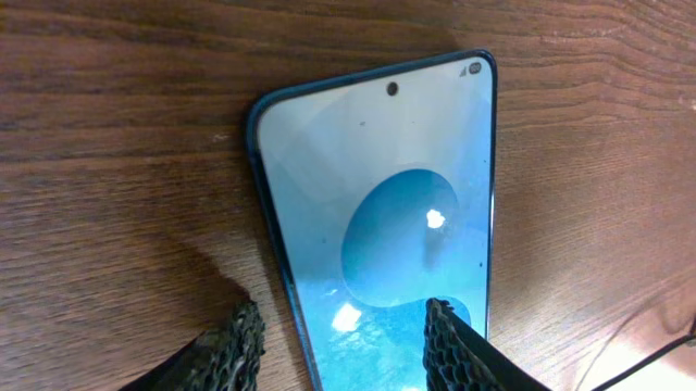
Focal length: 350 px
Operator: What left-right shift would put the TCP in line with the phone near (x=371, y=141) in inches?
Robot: 0.3 inches right
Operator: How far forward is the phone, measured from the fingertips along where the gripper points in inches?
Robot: 0.7 inches
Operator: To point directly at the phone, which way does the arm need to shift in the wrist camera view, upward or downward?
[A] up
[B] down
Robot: A
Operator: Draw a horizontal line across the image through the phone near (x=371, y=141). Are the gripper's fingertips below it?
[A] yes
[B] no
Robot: A
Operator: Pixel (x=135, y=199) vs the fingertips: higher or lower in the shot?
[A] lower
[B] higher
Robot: B
